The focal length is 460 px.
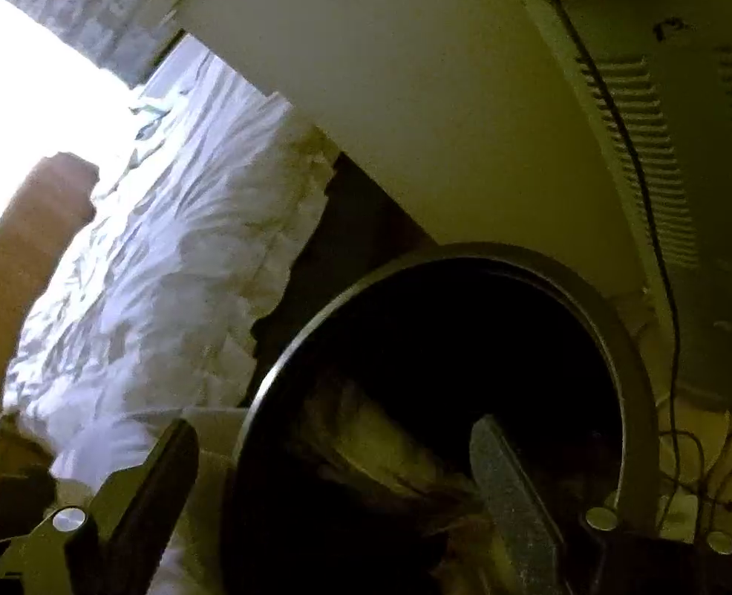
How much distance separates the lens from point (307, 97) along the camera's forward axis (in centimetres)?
48.1

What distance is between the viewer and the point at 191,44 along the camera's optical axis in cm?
165.3

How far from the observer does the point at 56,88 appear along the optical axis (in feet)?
6.373

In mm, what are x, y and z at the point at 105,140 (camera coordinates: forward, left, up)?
(2319, 1533, 958)

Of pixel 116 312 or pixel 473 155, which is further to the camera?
pixel 116 312

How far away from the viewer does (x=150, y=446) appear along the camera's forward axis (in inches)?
11.46

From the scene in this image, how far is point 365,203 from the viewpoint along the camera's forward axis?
965mm

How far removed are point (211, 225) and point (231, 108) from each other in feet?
1.975

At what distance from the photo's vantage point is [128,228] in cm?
153.3

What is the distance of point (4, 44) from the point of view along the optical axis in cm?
162.3

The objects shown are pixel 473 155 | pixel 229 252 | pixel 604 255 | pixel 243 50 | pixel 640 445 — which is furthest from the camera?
pixel 229 252

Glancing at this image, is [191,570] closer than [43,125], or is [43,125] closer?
[191,570]

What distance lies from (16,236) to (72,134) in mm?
727

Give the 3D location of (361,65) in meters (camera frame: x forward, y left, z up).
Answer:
(0.433, 0.001, 0.239)

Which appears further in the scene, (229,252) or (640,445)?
(229,252)

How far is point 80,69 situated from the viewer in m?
1.817

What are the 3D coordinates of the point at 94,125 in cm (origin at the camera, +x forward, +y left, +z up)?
(220.2, 155.2, 102.5)

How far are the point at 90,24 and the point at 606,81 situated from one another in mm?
2222

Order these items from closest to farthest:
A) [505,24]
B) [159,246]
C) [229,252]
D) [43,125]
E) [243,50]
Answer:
[505,24]
[243,50]
[229,252]
[159,246]
[43,125]

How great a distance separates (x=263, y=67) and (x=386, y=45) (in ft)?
0.461

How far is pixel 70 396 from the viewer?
29.02 inches

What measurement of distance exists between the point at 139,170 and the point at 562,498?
2349 mm

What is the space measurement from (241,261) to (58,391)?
3.223 ft
